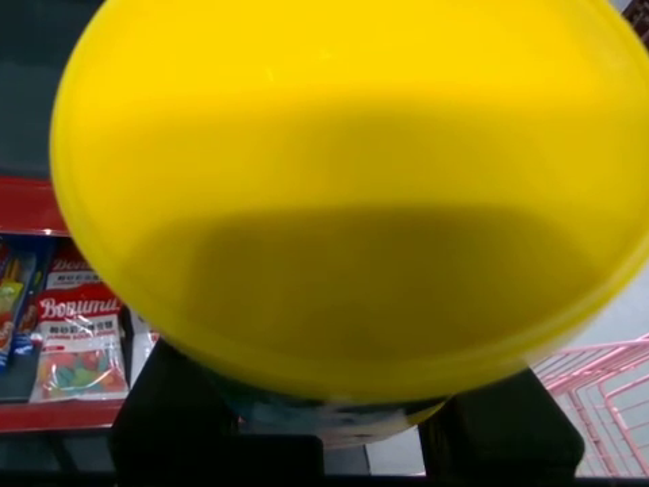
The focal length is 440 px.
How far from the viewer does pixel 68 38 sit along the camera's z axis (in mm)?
409

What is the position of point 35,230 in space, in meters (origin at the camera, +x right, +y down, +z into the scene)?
(-0.198, -0.009, 0.283)

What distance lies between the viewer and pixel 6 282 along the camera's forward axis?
622 millimetres

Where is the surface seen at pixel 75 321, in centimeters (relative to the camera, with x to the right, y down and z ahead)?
(-36.9, 11.5, 61.6)

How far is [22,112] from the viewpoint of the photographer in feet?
1.06

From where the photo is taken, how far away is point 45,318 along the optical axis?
2.001 ft

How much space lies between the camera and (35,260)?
0.67 meters

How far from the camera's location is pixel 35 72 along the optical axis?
0.36 metres

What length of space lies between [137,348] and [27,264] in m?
0.23

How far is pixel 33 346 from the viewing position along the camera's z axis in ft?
1.96

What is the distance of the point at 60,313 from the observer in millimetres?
616

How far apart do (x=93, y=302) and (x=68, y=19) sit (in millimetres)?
389

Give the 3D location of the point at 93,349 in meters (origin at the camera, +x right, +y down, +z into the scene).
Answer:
(-0.336, 0.155, 0.610)

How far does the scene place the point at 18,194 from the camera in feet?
0.91
